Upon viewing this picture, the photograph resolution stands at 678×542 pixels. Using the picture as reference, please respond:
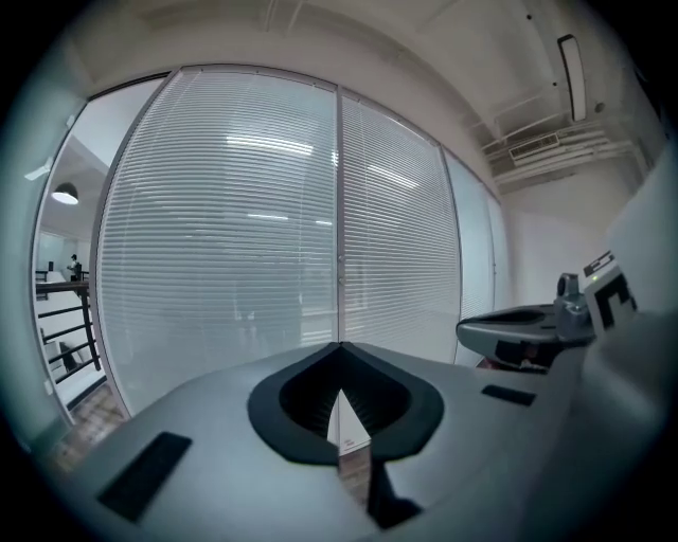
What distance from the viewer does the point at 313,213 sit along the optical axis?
643 mm

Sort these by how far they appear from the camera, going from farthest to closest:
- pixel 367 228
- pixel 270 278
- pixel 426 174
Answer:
pixel 426 174, pixel 367 228, pixel 270 278

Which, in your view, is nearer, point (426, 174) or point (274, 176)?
point (274, 176)

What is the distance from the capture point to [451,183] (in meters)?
1.139

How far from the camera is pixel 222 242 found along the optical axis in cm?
49.5

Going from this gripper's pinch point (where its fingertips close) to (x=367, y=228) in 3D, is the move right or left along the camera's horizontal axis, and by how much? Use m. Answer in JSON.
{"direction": "right", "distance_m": 0.119}

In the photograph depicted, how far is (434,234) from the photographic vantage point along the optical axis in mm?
992

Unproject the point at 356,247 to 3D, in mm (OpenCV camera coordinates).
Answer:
(72, -100, 723)

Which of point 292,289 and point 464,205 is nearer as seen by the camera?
point 292,289

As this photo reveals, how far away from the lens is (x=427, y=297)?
0.929 m

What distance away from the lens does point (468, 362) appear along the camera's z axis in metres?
1.226

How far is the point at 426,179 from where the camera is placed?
1.005 m

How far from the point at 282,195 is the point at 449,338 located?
1452 mm

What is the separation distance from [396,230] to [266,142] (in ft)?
2.534

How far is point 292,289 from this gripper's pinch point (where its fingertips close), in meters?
0.527

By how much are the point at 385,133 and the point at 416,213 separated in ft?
1.921

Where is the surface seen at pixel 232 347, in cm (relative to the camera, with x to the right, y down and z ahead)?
(-39.9, 29.2, 48.9)

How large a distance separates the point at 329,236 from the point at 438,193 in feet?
3.247

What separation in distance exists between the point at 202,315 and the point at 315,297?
43.0 cm

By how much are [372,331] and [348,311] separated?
180 millimetres

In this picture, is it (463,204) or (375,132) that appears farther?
(463,204)

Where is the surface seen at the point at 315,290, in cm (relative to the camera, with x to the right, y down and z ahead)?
(-10.4, 8.8, 63.7)

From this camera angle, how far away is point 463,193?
1.233 m

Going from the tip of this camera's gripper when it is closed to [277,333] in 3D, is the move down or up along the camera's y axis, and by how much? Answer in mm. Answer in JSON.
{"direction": "down", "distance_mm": 196}

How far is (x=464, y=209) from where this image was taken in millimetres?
1201

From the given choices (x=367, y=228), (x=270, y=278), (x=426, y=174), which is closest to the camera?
(x=270, y=278)

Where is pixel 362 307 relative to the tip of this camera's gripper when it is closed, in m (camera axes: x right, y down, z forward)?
(0.095, 0.127, 0.618)
